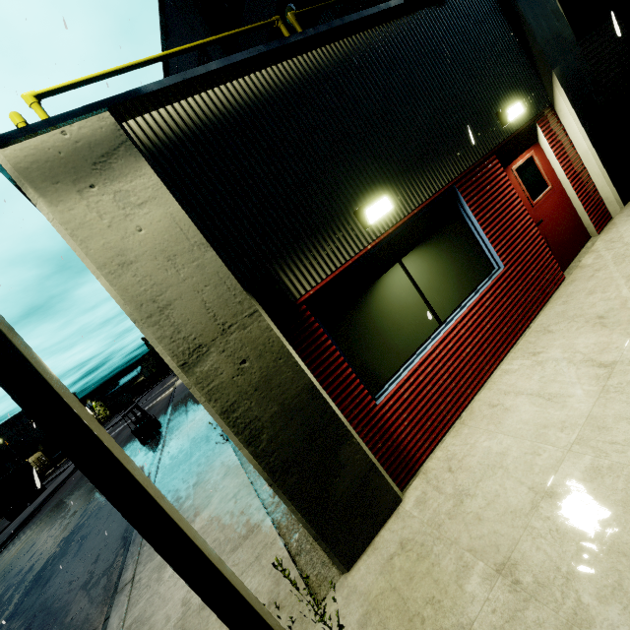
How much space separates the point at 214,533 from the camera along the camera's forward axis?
211 inches

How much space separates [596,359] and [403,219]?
275cm

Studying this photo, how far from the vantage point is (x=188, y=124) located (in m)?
3.30

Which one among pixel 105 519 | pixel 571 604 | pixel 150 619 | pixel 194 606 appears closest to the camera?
pixel 571 604

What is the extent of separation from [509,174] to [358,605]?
6.40 m

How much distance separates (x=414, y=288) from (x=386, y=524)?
9.36 feet

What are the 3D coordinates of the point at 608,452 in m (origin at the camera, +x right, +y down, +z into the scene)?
(2.45, 1.15, 2.63)

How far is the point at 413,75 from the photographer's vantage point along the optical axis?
467 centimetres

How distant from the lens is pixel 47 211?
2.57 m

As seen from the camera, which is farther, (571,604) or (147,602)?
(147,602)

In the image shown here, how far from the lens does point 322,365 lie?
3.56 m

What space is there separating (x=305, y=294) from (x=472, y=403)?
277cm

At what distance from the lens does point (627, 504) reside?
227 centimetres

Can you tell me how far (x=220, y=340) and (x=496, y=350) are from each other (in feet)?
13.0

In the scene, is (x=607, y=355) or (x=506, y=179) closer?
(x=607, y=355)

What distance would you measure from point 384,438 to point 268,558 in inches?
86.7

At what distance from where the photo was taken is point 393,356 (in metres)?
4.09

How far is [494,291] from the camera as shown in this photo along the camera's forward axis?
4.79m

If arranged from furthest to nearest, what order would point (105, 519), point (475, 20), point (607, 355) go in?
point (105, 519), point (475, 20), point (607, 355)

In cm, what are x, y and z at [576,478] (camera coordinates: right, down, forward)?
(217, 136, 261)

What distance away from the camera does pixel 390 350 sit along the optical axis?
408cm

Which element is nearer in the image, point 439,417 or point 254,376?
point 254,376

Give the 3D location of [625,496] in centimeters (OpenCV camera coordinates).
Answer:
(228, 133, 231)
